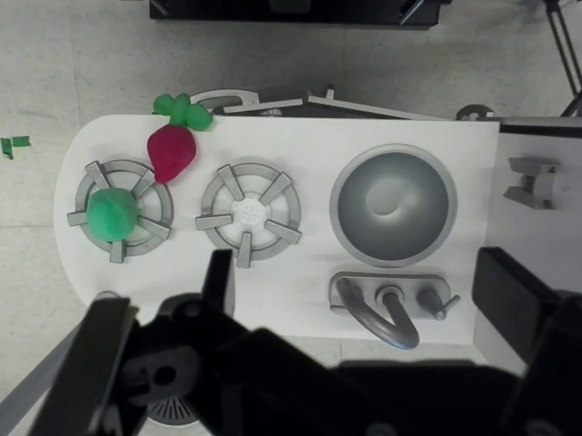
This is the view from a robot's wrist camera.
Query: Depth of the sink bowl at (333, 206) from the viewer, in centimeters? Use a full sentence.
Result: From where the picture was taken, the sink bowl at (333, 206) is about 58.4 centimeters away.
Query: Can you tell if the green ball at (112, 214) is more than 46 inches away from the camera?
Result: No
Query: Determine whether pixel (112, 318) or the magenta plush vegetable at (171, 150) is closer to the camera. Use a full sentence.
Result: Pixel (112, 318) and the magenta plush vegetable at (171, 150) differ in depth, and the closer of them is pixel (112, 318).
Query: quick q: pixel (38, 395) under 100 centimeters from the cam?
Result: Yes
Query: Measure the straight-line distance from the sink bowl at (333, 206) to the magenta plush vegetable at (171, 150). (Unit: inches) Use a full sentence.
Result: The distance of the sink bowl at (333, 206) from the magenta plush vegetable at (171, 150) is about 8.6 inches.
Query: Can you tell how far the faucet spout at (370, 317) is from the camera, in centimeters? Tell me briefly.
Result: The depth of the faucet spout at (370, 317) is 45.9 centimeters.
